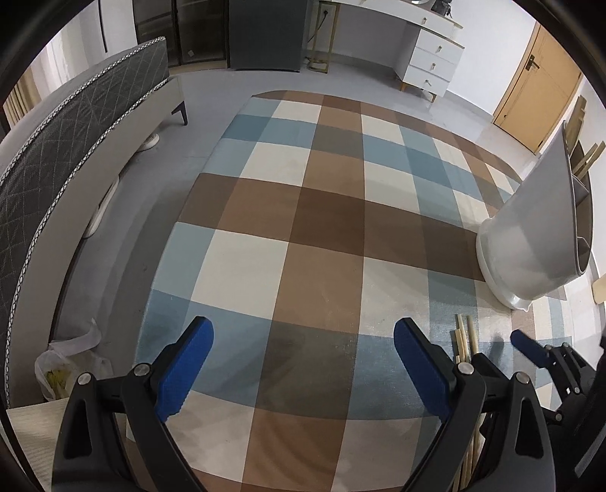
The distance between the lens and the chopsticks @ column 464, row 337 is 0.159 m.
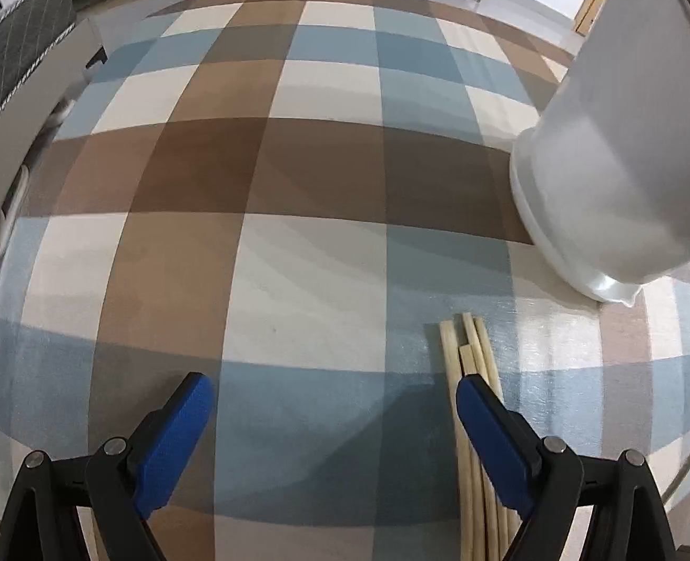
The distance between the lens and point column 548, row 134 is 0.114 m.
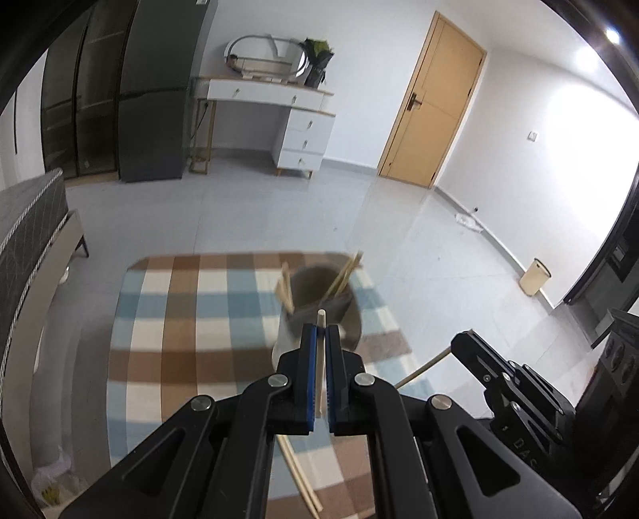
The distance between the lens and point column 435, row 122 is 2.165 m.
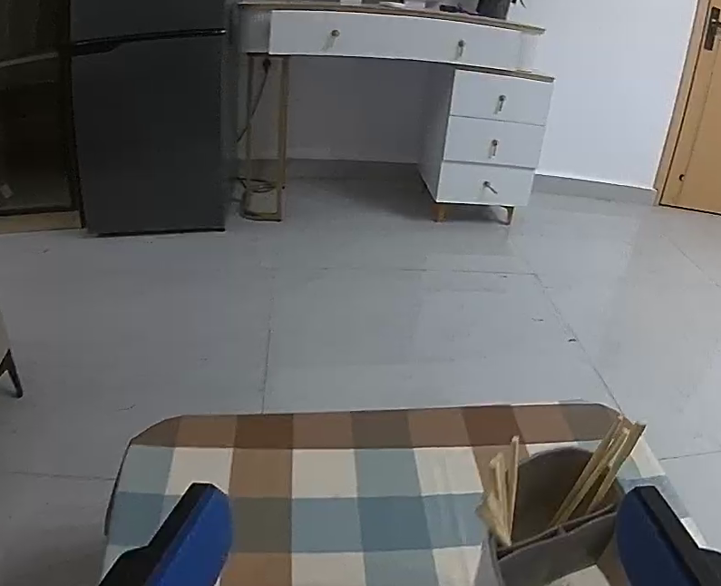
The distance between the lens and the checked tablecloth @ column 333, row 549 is 0.453 m.
